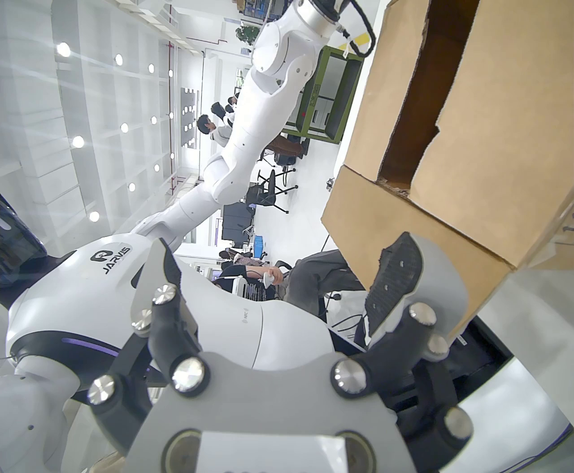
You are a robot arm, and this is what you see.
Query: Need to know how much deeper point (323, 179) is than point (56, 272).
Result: Around 2.239 meters, I think.
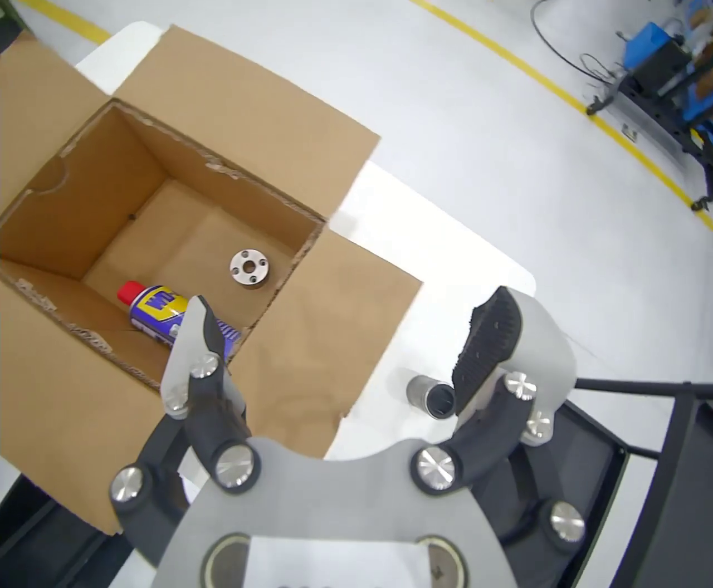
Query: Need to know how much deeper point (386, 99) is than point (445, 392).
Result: Around 1.025 meters, I think.
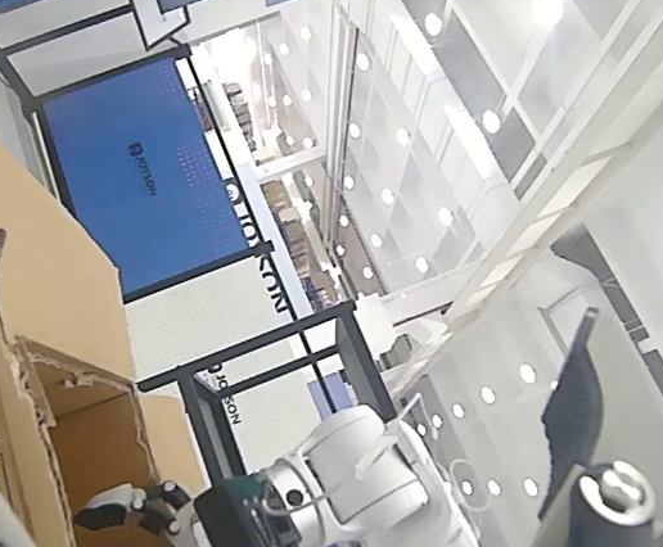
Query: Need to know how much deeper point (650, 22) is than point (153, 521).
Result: Around 4.160 meters, I think.
